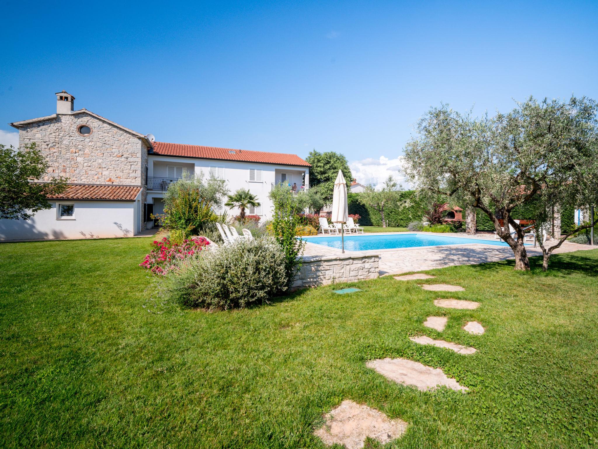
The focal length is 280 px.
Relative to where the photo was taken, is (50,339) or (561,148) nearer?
(50,339)

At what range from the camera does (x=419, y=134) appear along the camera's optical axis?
8352 millimetres

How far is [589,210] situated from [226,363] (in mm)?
12364

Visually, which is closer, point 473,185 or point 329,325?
point 329,325

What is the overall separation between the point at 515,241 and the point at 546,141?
3331mm

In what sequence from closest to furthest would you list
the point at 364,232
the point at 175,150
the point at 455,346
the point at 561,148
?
1. the point at 455,346
2. the point at 561,148
3. the point at 364,232
4. the point at 175,150

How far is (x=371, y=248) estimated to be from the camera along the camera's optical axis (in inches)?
593

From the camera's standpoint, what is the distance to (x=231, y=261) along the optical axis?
4828 mm

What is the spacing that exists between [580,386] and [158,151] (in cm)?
2841

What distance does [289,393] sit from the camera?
2.48m

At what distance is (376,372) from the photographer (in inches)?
112

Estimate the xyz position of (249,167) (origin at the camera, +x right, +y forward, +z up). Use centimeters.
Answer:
(-486, 2694, 560)

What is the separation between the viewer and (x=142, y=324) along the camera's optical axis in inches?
159

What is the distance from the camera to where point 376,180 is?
31.9 meters

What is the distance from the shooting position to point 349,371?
2.84 m

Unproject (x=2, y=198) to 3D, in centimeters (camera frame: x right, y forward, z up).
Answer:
(-699, 651, 62)

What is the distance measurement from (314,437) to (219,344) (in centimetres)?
180

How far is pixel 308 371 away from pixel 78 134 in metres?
24.5

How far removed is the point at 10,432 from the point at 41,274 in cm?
664

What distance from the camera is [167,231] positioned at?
16.0 metres

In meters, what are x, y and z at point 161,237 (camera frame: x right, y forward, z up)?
(-6.54, 13.15, -0.62)

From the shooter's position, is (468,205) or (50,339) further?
(468,205)

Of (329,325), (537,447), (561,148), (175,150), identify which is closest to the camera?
(537,447)
